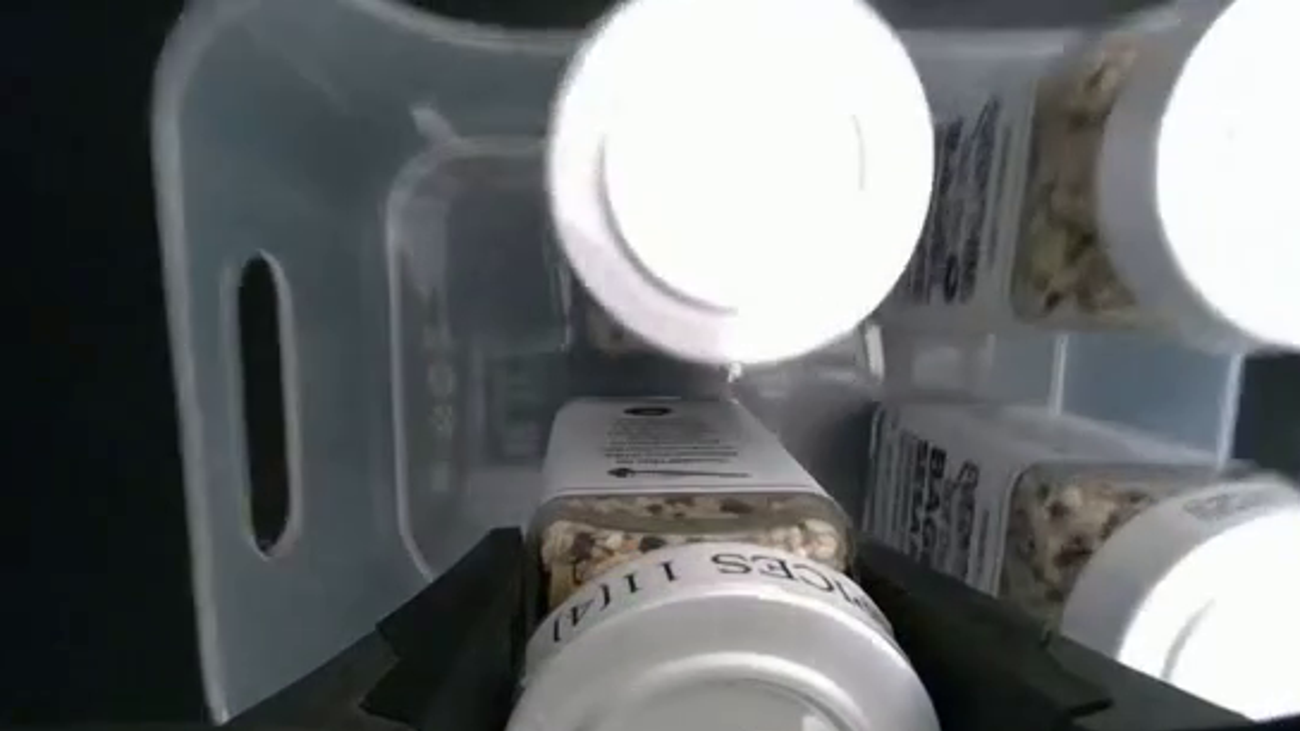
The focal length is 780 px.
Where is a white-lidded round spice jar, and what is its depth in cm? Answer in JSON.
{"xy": [670, 474], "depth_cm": 10.8}
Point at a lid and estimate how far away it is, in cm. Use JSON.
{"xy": [739, 158], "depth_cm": 8.8}
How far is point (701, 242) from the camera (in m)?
0.09
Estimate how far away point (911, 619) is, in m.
0.08
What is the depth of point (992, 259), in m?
0.13
